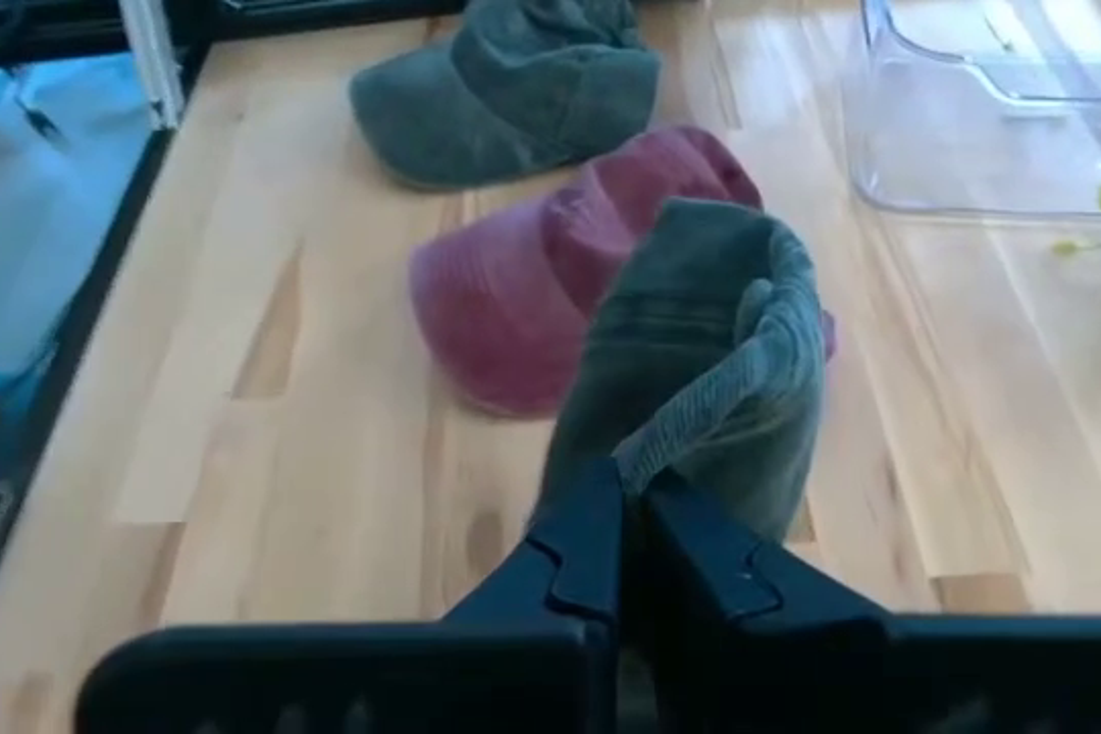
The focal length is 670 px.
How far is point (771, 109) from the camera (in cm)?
45.3
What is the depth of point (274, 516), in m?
0.334
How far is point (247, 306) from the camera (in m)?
0.408
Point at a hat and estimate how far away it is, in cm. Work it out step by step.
Pixel: (518, 98)
Edges: (359, 126), (642, 49)
Apparent size = √((642 - 359)² + (126 - 49)²) = 293 px
Actual size ≈ 19.2 cm
Distance = focal length · actual size / apparent size = 670 · 19.2 / 293 = 43.9 cm
